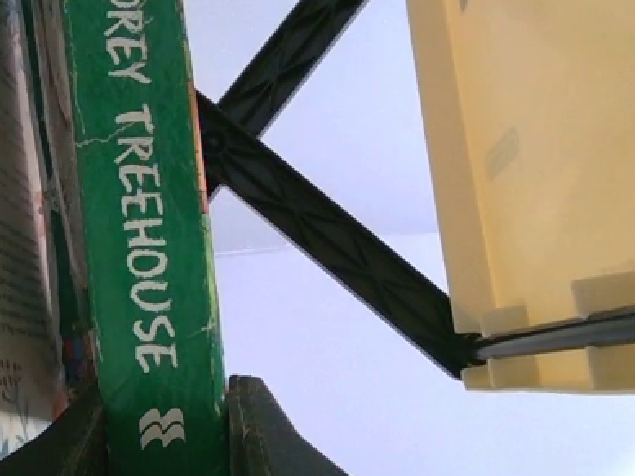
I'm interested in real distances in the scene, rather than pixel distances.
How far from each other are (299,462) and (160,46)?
7.7 centimetres

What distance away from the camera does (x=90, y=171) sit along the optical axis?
123mm

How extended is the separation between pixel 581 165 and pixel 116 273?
0.165 meters

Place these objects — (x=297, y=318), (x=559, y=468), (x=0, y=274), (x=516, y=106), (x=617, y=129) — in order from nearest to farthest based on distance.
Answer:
1. (x=0, y=274)
2. (x=617, y=129)
3. (x=516, y=106)
4. (x=559, y=468)
5. (x=297, y=318)

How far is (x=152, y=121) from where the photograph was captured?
12.5 centimetres

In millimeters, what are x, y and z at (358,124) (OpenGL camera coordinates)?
(35, 105, -691)

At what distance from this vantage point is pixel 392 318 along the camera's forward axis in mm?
331

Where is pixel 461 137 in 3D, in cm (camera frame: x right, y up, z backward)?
(6.3, 4.4, -33.8)

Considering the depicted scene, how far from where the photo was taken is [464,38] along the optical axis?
33.4cm

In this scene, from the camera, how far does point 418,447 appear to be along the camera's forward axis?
2.746ft

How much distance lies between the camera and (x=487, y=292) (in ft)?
1.050

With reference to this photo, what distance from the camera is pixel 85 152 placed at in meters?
0.123

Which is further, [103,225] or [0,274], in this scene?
[0,274]

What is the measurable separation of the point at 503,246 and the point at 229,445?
0.680 ft

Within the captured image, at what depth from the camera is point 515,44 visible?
28.1 cm

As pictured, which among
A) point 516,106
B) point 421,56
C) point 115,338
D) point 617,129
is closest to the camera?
point 115,338

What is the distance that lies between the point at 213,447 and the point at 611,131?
0.503 feet

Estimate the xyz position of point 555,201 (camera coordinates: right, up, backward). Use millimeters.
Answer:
(79, 12, -255)

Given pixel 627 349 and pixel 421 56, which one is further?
pixel 421 56

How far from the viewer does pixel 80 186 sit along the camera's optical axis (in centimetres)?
12.2

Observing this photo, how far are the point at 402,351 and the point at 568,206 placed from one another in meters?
0.660

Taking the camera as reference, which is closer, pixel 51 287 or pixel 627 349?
pixel 627 349

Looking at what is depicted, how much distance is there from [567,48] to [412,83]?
0.406 meters
